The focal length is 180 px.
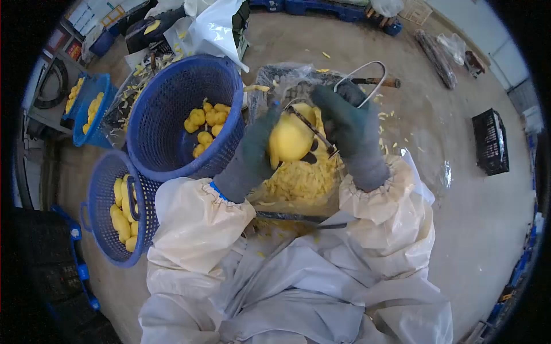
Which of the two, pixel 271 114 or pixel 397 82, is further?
pixel 397 82

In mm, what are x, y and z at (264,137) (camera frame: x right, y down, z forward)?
(-20, -47, 225)

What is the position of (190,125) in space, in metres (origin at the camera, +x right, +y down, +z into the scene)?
(-0.430, -0.230, 0.738)

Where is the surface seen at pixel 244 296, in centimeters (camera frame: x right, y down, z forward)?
(-8.1, 27.5, 31.8)

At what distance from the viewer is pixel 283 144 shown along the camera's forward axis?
0.782ft

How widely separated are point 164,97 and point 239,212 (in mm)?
654

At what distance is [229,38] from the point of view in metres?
0.365

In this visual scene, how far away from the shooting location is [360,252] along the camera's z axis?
0.986ft

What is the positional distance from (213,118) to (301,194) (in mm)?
501

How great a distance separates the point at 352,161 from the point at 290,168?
466 mm

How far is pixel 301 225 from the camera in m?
0.590

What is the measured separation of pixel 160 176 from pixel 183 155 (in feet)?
1.326

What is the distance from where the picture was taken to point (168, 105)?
61.2cm

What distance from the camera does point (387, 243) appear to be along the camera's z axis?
212mm

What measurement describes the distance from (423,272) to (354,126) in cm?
26.2

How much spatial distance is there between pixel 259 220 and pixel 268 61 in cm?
83.7

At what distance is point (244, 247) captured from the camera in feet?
1.216

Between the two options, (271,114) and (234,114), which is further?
(234,114)

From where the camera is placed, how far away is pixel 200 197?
0.717 feet

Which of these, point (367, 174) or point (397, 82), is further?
point (397, 82)

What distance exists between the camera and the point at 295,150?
0.793 ft
